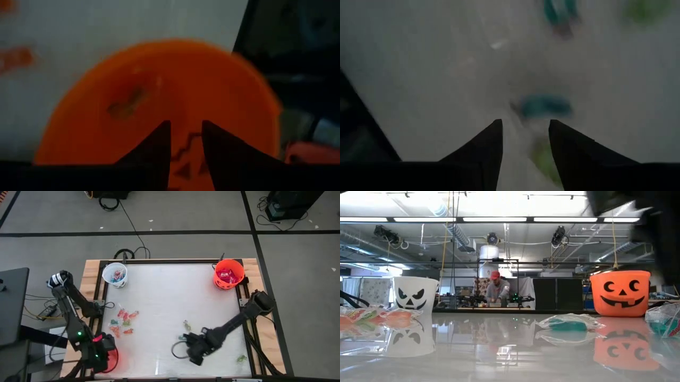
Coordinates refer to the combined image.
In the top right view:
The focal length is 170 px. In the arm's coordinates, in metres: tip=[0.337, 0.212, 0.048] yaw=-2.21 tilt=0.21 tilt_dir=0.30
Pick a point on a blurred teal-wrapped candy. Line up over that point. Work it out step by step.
Blurred teal-wrapped candy: pixel (544, 106)
Going straight down, the gripper lands at: (532, 104)
Gap right in the image: about 0.011 m
Gap up in the image: about -0.002 m
Image right, in the arm's axes = (cos(yaw), sin(yaw)) = (cos(-2.21), sin(-2.21)) = (-0.597, -0.803)
Image up, in the arm's axes = (-sin(yaw), cos(yaw)) = (0.803, -0.597)
Move = gap right * image right + gap up * image up = 0.011 * (-0.597, -0.803) + (-0.002) * (0.803, -0.597) = (-0.008, -0.008) m
New position = tip + move = (0.337, 0.212) + (-0.008, -0.008) = (0.329, 0.204) m
Length of the move = sqrt((-0.008)^2 + (-0.008)^2) = 0.011 m
Lined up to begin with (within 0.02 m)? 0.011 < 0.02, so yes
